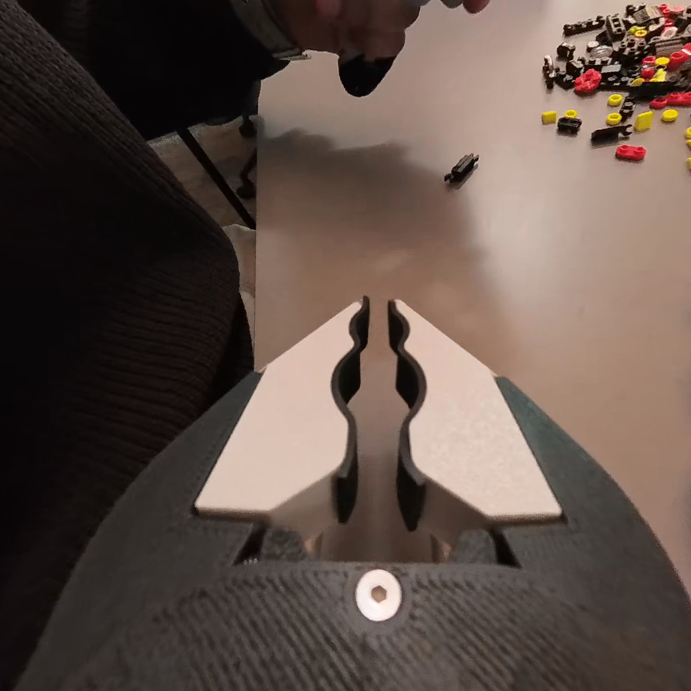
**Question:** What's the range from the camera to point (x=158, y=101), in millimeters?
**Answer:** Approximately 302 mm

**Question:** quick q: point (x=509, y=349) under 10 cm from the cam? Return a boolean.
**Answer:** False

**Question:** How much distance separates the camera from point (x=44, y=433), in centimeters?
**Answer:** Approximately 17.4 cm

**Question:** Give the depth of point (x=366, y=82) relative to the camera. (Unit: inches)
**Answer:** Approximately 9.4 in

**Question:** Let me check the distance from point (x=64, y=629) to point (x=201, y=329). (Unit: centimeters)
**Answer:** Approximately 17.3 cm

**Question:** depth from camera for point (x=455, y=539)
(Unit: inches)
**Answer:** Approximately 2.8 in

